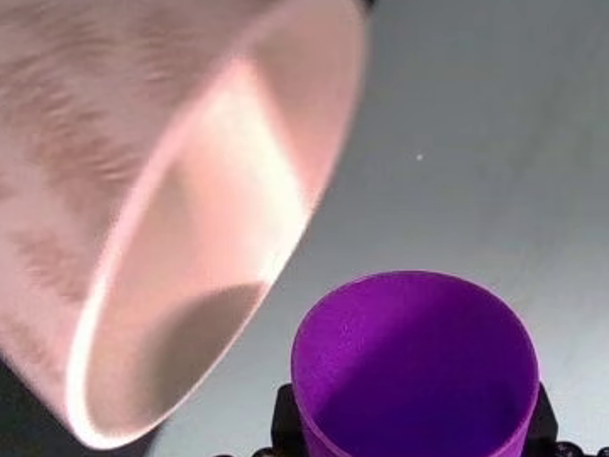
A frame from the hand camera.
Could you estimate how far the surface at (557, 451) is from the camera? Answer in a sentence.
Looking through the camera, the surface at (557, 451) is about 141mm away.

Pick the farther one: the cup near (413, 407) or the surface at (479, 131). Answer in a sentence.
Out of the cup near (413, 407) and the surface at (479, 131), the one further from the camera is the surface at (479, 131).

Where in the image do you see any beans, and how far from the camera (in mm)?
I'd need a view that shows the beans, and this one doesn't.

